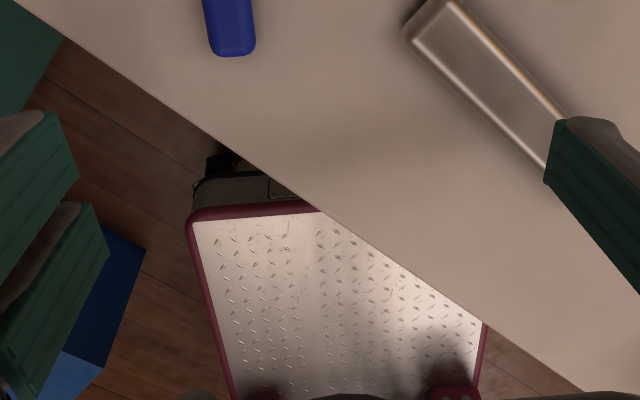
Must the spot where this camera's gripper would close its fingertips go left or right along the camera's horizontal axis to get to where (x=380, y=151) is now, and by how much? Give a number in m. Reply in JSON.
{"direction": "right", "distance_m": 0.020}

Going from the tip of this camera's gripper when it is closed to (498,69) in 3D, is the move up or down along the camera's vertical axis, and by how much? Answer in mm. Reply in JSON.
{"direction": "up", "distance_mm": 29}

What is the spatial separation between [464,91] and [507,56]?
0.58 inches

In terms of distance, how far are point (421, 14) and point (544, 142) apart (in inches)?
2.26

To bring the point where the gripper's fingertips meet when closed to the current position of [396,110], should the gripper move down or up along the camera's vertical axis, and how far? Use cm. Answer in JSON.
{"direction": "up", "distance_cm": 2.0}

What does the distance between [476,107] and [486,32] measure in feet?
0.072

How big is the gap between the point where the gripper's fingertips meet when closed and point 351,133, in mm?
34

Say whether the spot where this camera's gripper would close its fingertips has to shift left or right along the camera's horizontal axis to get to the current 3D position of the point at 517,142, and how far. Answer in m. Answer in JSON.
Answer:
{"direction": "right", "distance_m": 0.062}

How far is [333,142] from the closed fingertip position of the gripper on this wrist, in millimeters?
33

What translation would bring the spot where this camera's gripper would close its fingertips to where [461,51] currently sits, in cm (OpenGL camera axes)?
(4.0, 3.3, -0.7)

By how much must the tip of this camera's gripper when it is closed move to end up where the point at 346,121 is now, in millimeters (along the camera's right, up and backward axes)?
(9, 16, -27)

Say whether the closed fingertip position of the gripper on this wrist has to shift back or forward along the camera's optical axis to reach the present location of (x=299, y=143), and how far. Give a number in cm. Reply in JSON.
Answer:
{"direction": "forward", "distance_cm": 3.0}

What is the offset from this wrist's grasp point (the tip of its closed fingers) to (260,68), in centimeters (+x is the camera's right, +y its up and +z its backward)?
(-1.7, 3.0, -1.6)

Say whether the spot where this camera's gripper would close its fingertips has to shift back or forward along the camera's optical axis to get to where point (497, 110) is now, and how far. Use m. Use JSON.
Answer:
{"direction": "forward", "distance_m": 0.018}

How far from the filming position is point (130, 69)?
147 mm

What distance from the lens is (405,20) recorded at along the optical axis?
0.467ft

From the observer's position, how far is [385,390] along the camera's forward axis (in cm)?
108.3

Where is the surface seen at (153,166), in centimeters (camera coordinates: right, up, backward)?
(-33.5, 6.7, -102.2)

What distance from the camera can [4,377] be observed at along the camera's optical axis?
100mm

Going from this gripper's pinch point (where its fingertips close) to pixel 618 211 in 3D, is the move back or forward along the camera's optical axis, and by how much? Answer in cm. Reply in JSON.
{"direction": "back", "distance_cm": 2.8}
